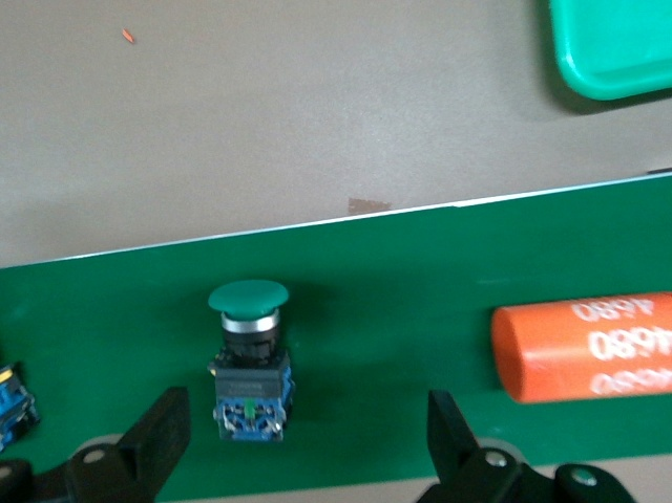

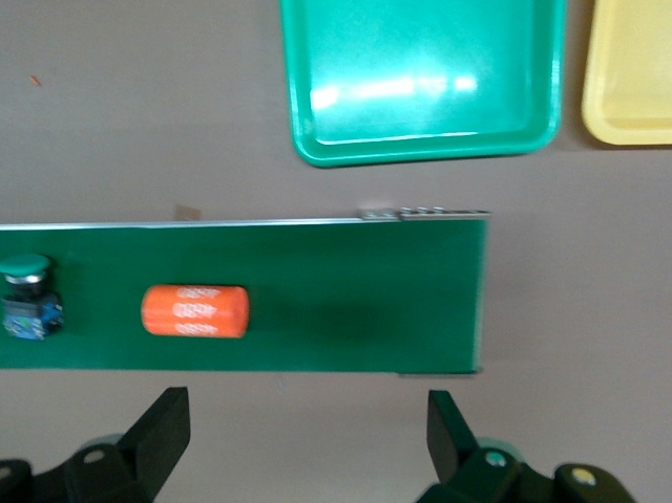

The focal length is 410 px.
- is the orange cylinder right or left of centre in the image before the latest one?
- right
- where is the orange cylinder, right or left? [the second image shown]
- left
